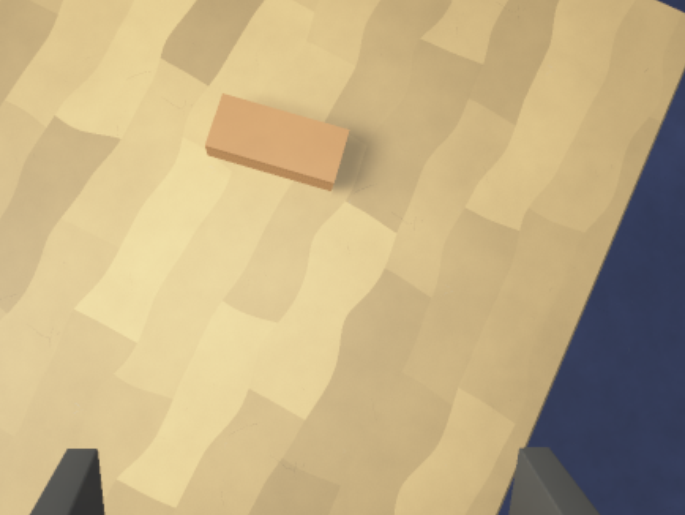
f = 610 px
[request] Between the block at pixel (x=276, y=142) and the point at (x=546, y=433), what's the distance?
[reply] About 105.8 cm
[request] Between the point at (x=603, y=256) and the point at (x=242, y=436), what's the distance?
[reply] About 25.4 cm
[request] Between the point at (x=379, y=346) and the point at (x=359, y=105), what's the distance?
[reply] About 15.8 cm
[request] Between the point at (x=354, y=240) and the point at (x=142, y=171), what's the distance?
[reply] About 14.3 cm
